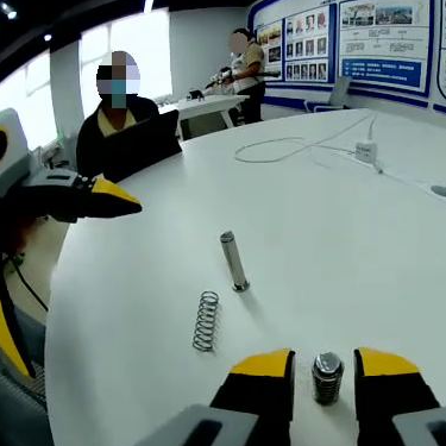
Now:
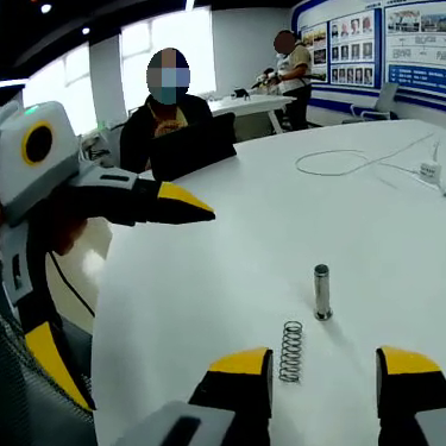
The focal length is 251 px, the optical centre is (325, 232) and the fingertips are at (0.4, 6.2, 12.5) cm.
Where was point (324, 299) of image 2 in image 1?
[236, 267]
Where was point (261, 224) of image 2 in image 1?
[196, 211]
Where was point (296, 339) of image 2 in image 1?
[212, 310]
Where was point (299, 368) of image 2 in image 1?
[214, 337]
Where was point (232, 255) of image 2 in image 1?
[168, 241]
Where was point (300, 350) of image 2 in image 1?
[215, 320]
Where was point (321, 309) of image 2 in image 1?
[237, 280]
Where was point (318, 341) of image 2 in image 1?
[235, 312]
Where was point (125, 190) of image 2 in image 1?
[66, 188]
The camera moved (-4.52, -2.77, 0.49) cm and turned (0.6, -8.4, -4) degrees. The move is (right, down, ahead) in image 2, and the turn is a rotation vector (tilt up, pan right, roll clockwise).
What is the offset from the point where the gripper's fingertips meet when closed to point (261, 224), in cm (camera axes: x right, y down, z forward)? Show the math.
Match in image 1: (196, 211)
Lens distortion: too large to triangulate
Depth ≈ 34.8 cm
Right of the camera ≈ -9.2 cm
Down from the camera ≈ -1.2 cm
From the fingertips = (right, down, depth) - fingertips = (-9.2, -1.2, 34.8) - (0.4, 6.2, 12.5) = (-9.6, -7.4, 22.3) cm
Between the fingers? no
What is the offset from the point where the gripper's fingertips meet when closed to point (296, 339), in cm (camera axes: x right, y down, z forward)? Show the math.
Match in image 1: (212, 310)
Lens distortion: too large to triangulate
Depth ≈ 19.6 cm
Right of the camera ≈ -2.4 cm
Down from the camera ≈ 9.0 cm
From the fingertips = (right, down, depth) - fingertips = (-2.4, 9.0, 19.6) - (0.4, 6.2, 12.5) = (-2.8, 2.8, 7.1) cm
Between the fingers? no
